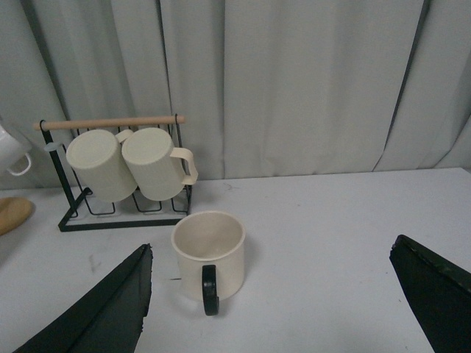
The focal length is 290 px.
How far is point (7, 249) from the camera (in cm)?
47.8
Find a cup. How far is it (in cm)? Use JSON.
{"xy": [208, 238], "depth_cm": 43.3}
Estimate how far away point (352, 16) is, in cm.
46.1
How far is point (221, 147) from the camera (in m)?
0.590
